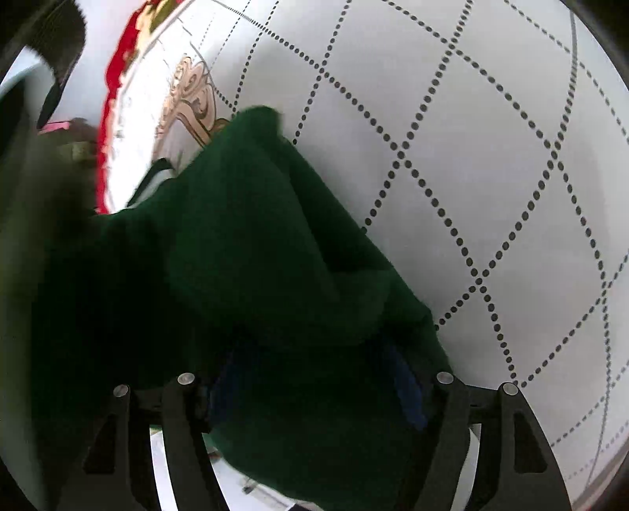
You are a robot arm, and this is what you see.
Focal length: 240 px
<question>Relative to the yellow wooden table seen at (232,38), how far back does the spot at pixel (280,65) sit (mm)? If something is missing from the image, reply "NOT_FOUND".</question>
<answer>NOT_FOUND</answer>
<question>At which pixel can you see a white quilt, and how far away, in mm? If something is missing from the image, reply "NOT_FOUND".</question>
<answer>(471,157), 84 mm</answer>
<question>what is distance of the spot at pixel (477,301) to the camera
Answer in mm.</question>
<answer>I'd say 97 mm.</answer>
